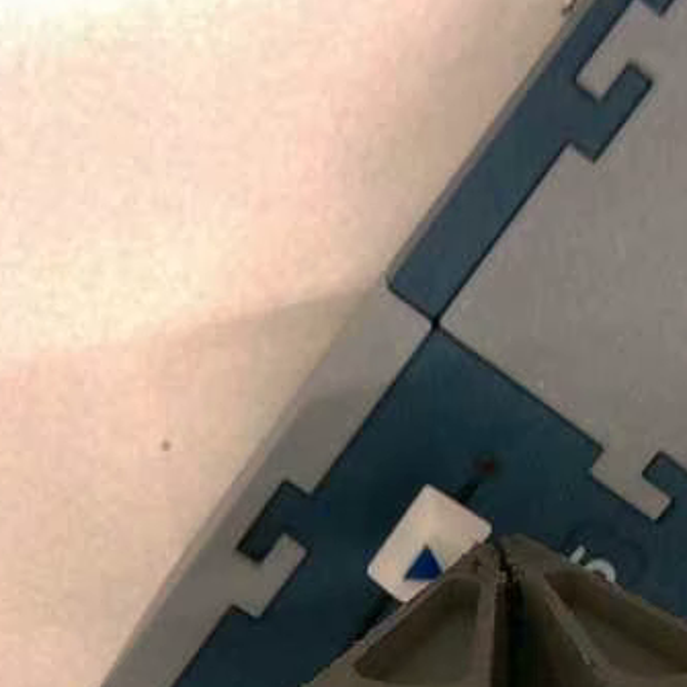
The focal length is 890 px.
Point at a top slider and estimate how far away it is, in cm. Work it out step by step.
Location: (431, 544)
Edge pixels: (392, 595), (460, 505)
Size in pixels = sqrt((460 - 392)^2 + (595 - 505)^2) = 113 px
Actual size: about 2.0 cm
Distance from the camera = focal length * actual size / size in pixels = 890 * 2.0 / 113 = 15.8 cm
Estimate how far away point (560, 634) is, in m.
0.100
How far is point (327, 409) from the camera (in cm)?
15.4
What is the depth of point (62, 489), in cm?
24.3
